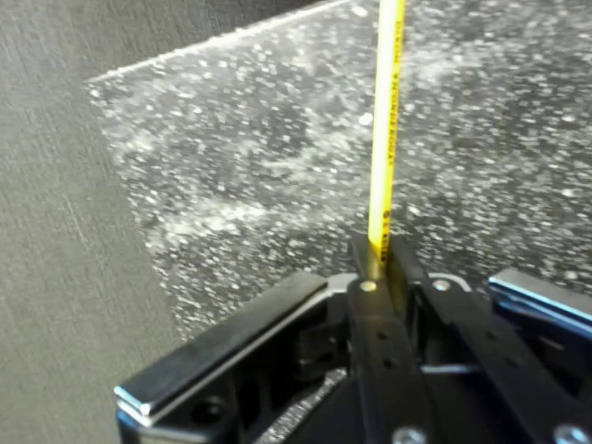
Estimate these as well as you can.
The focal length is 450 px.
**Distance of the surface at x=37, y=110 relative to the surface at x=361, y=86?
A: 0.486 m B: 1.794 m C: 1.161 m D: 0.751 m**
C

**Is it the case that the surface at x=544, y=414 lies farther from the camera than the surface at x=538, y=245?
A: No B: Yes**
A

**Of the surface at x=308, y=330 and the surface at x=361, y=86, which lies nearer to the camera?
A: the surface at x=361, y=86 B: the surface at x=308, y=330**
B

**Is the surface at x=0, y=38 more remote from the camera than the surface at x=157, y=174?
A: No B: Yes**
B

**How far would I have to move to get from the surface at x=157, y=174 to the surface at x=0, y=38 in a straight line?
A: 0.243 m B: 1.149 m C: 0.528 m**
B

**How much distance separates the camera from the surface at x=37, y=110?
A: 0.591 m B: 0.308 m C: 0.160 m D: 1.136 m**
D

